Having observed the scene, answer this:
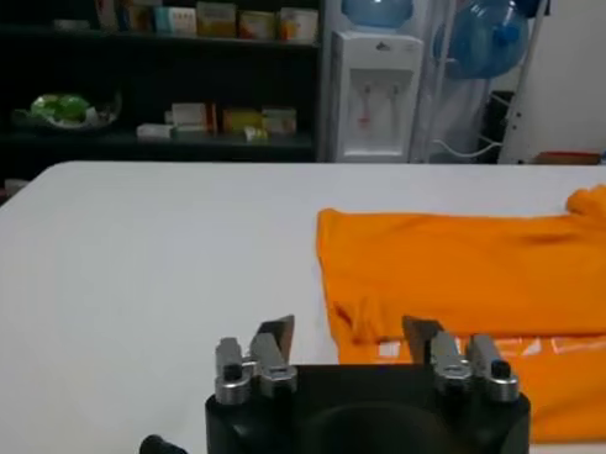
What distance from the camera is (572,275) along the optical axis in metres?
0.373

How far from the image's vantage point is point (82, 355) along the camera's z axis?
29.1 centimetres

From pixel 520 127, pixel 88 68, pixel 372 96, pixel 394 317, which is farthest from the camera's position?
pixel 520 127

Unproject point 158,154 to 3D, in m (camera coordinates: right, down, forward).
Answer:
(-0.588, -0.295, 1.713)

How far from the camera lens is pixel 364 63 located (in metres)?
1.416

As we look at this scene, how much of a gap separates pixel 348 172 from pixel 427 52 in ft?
4.263

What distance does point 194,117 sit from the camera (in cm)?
174.0

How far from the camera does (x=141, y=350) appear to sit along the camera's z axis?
11.61 inches

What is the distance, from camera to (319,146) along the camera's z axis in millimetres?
1710

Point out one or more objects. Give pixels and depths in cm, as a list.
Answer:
- T-shirt (516, 284): 36.1 cm

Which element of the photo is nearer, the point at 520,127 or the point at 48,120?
the point at 48,120

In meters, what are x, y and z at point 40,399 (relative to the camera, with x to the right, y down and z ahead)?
(-0.163, 0.107, 0.261)

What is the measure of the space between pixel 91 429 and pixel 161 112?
176.2 centimetres

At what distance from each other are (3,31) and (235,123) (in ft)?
2.699

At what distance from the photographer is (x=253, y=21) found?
1.593 meters

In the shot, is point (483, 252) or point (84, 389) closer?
point (84, 389)

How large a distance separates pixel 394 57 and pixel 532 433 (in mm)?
1390

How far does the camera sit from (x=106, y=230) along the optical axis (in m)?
0.435
